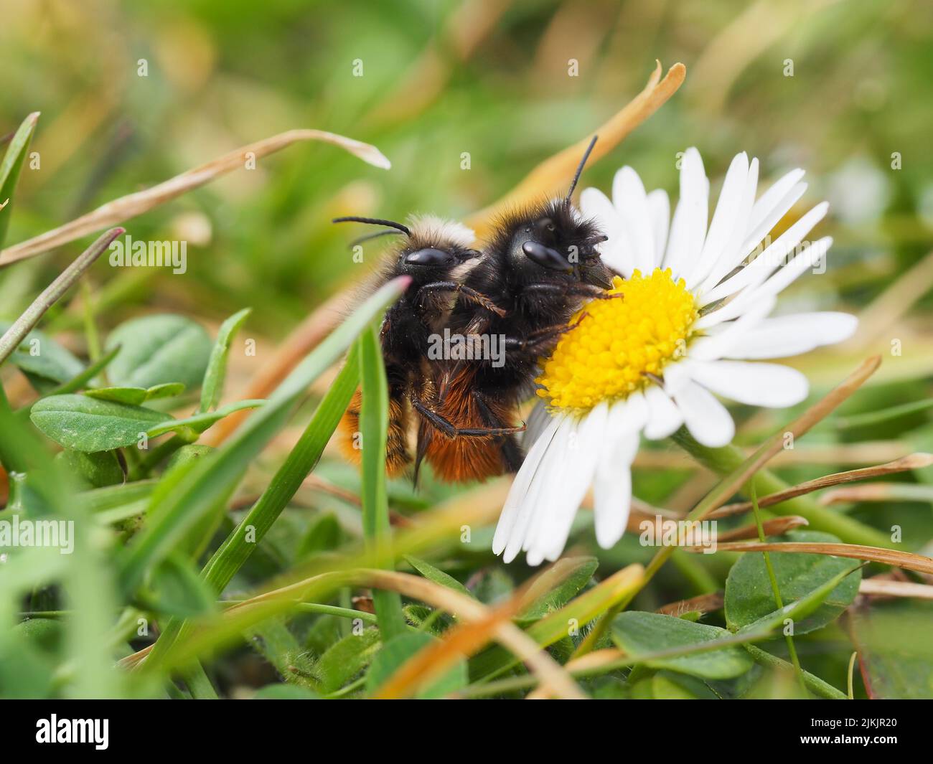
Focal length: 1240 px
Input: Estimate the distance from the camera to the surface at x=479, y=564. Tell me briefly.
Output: I'd say 2 in.
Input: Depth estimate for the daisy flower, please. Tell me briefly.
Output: It's roughly 2 in from the lens.
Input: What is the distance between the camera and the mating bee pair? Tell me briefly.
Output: It's about 2 in away.
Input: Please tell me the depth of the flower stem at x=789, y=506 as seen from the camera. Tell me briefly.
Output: Its depth is about 2 in.
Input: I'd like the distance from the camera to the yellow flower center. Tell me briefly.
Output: I'd say 2 in.
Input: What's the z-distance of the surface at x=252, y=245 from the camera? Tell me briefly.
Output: The surface at x=252, y=245 sits about 3 in away.
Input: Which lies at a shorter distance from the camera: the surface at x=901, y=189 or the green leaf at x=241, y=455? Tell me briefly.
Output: the green leaf at x=241, y=455
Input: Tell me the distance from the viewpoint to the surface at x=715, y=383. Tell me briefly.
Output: Depth: 2 in.
